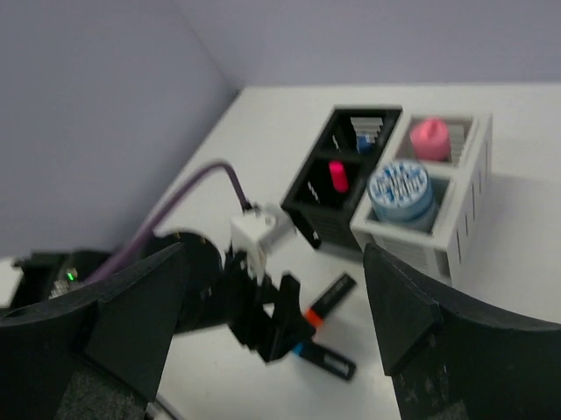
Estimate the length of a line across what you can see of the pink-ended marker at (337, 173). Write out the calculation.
Physical size ≈ 4.5 cm
Endpoints: (335, 161), (342, 192)
Apparent size = √((342 - 335)² + (192 - 161)²) = 32 px
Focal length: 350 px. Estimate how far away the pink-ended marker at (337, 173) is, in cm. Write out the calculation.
Depth = focal length × physical size / apparent size = 350 × 4.5 / 32 = 49.2 cm
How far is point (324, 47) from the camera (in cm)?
71.4
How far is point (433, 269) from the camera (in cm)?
40.8
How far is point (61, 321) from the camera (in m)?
0.067
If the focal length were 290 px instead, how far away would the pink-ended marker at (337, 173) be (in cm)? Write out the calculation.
Depth = focal length × physical size / apparent size = 290 × 4.5 / 32 = 40.8 cm
